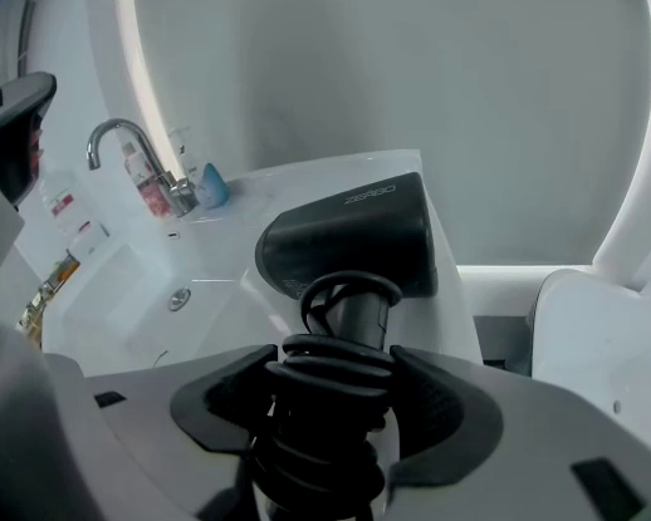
Between the point at (268, 173) and the point at (270, 166), the one closer to the camera is the point at (268, 173).
Between the point at (381, 362) and the point at (257, 93), the one closer to the camera is the point at (381, 362).
From where the picture was taken, the point at (334, 136) is about 39.3 centimetres away.
Seen from the camera, the point at (367, 134) lies at a depth of 37.1 centimetres.
In camera coordinates, the point at (436, 153) has a depth of 35.1 centimetres.
Going straight from the point at (270, 166) to the point at (334, 136) covers 20.2 centimetres.
